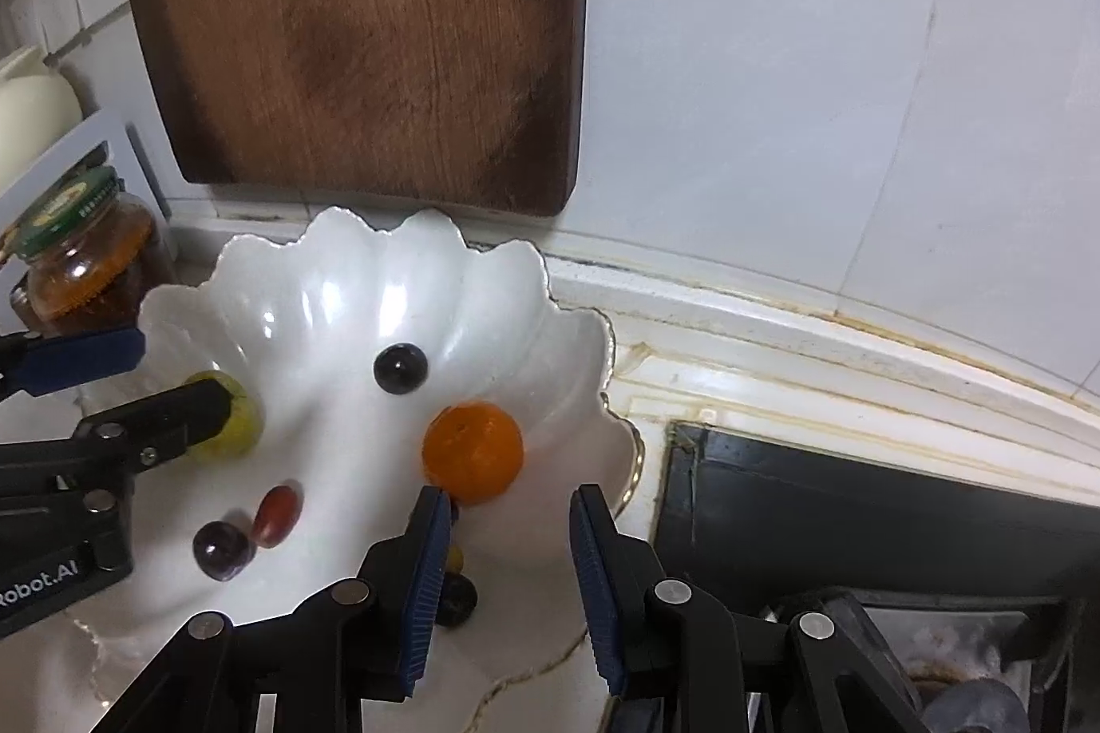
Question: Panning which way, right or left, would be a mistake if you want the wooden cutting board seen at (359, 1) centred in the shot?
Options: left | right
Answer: right

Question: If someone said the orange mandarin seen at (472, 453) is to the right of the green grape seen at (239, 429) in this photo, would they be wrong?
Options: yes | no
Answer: no

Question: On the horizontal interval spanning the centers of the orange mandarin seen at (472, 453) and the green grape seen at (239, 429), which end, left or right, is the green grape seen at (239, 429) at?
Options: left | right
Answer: left

